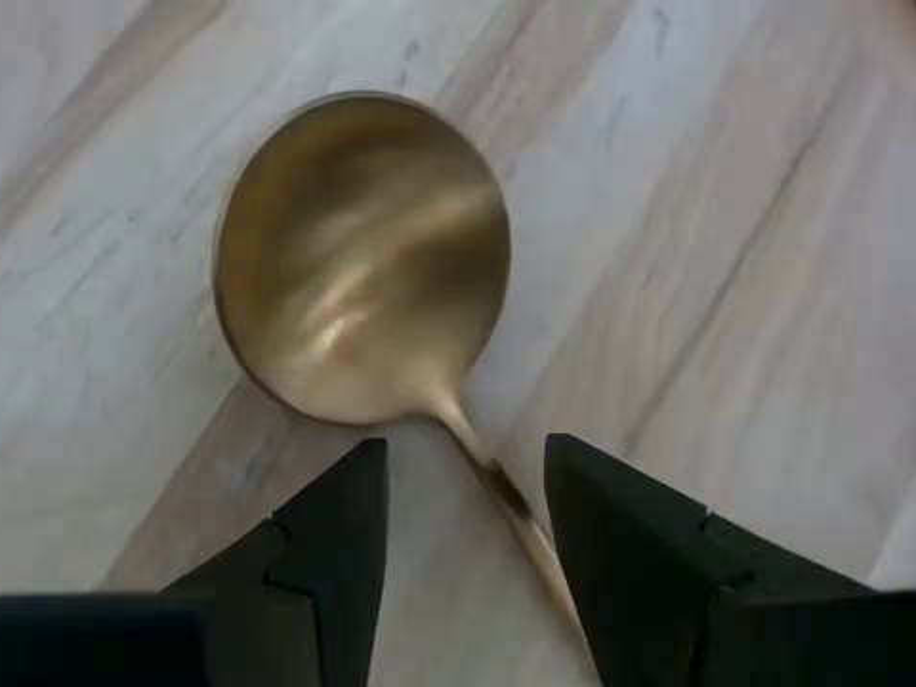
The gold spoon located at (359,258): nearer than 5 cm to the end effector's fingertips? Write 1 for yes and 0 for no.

1

